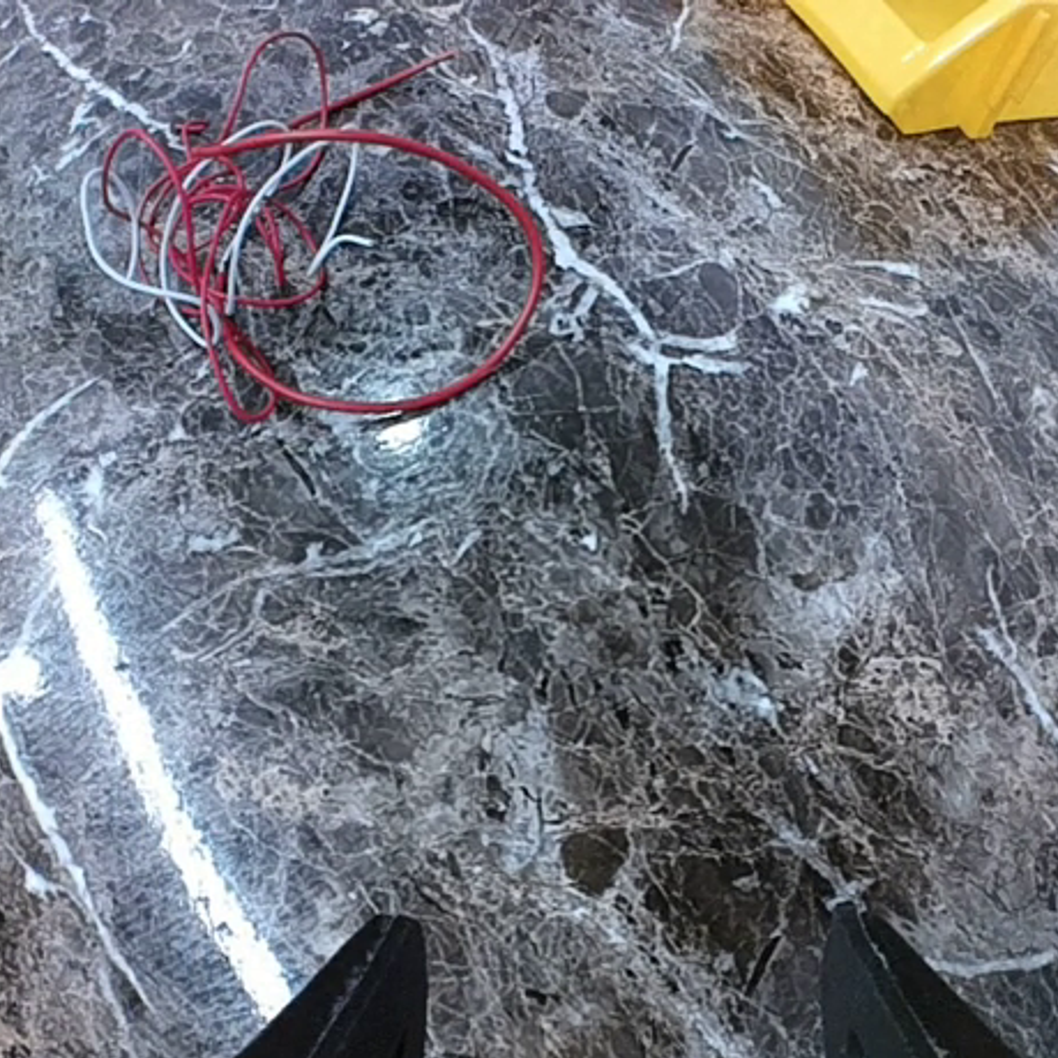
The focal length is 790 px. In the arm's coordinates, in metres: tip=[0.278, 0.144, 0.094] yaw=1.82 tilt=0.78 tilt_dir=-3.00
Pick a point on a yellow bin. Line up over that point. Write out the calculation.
Yellow bin: at (973, 67)
Spot straight below the gripper: (590, 894)
Offset right in the picture ≈ 0.129 m
Offset up in the picture ≈ 0.251 m
Picture right, in the arm's axes = (cos(yaw), sin(yaw)) = (cos(1.82), sin(1.82)) = (-0.247, 0.969)
Picture up, in the arm's axes = (-sin(yaw), cos(yaw)) = (-0.969, -0.247)
Move = offset right × picture right + offset up × picture up = 0.129 × (-0.247, 0.969) + 0.251 × (-0.969, -0.247) = (-0.275, 0.063) m
Goal = tip + move = (0.278, 0.144) + (-0.275, 0.063) = (0.003, 0.207) m
Length of the move = √((-0.275)² + 0.063²) = 0.282 m
Lined up already (within 0.02 m)? 0.282 ≥ 0.02, so no
